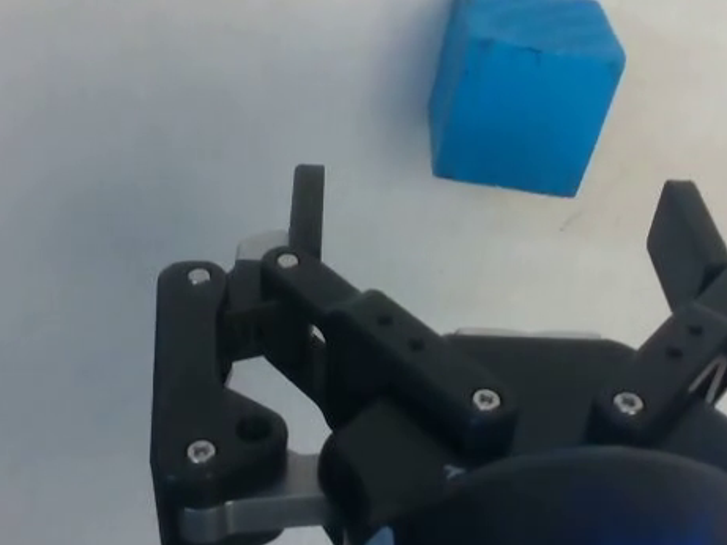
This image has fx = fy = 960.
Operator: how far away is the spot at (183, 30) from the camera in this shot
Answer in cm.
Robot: 34.5
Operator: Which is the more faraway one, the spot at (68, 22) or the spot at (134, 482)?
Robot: spot at (134, 482)
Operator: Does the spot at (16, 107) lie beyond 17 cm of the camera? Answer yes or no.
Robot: yes
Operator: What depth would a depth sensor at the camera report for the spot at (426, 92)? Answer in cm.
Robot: 35.6
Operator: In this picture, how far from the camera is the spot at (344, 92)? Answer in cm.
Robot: 35.6
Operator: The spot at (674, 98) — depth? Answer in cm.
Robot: 35.5
